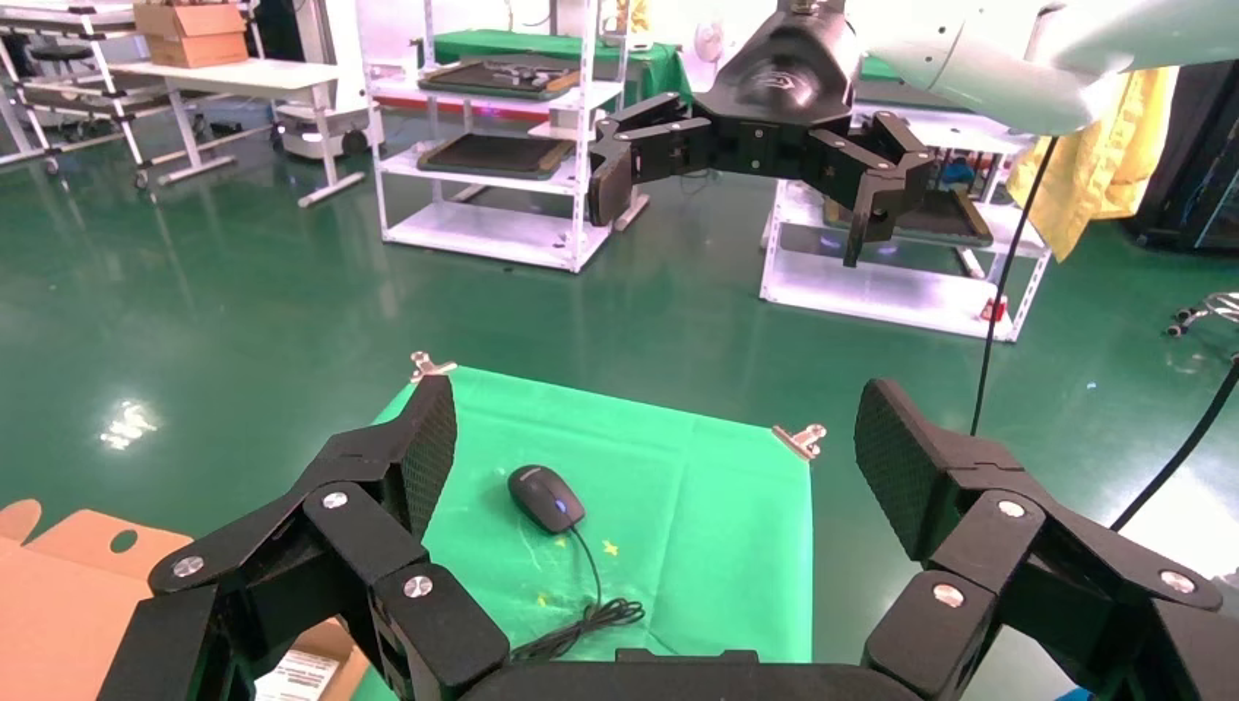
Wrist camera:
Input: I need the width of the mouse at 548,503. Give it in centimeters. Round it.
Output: approximately 6 centimeters
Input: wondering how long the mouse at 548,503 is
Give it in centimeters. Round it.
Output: approximately 11 centimeters
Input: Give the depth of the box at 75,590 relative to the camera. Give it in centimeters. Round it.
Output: approximately 61 centimeters
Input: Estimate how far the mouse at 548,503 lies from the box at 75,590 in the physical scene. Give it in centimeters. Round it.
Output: approximately 48 centimeters
